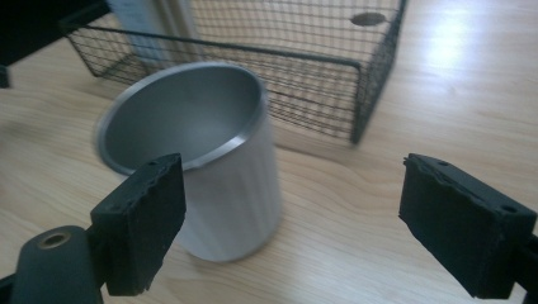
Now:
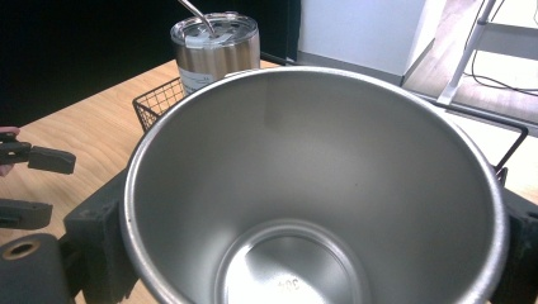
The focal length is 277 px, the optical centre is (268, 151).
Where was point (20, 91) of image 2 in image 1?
out of view
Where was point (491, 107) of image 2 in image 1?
hidden
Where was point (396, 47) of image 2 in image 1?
out of view
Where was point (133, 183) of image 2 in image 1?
moved
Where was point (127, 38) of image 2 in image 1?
[60, 12]
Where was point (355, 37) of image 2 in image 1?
out of view
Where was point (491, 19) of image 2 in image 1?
out of view
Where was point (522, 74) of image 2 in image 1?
out of view
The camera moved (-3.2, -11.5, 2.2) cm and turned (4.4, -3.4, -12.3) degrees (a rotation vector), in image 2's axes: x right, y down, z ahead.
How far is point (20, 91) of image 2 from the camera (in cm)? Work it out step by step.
Match in image 1: out of view, so can't triangulate
Depth: about 72.9 cm
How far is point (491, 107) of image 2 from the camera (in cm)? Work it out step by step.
Match in image 1: hidden, so can't triangulate
Depth: about 158.8 cm
